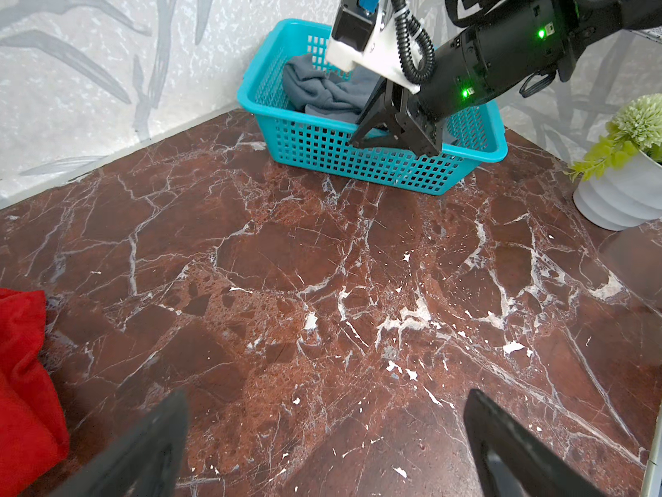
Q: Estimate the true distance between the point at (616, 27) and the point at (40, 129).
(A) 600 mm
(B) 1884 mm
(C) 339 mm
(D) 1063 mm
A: (A) 600 mm
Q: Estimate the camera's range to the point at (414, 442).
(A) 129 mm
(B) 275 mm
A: (B) 275 mm
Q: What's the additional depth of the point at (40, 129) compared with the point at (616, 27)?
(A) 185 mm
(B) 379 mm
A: (A) 185 mm
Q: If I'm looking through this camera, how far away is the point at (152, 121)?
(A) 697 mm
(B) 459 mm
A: (B) 459 mm
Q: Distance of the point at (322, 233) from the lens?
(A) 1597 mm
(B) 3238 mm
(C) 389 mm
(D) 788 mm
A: (C) 389 mm
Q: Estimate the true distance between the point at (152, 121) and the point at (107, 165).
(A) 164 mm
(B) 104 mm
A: (B) 104 mm
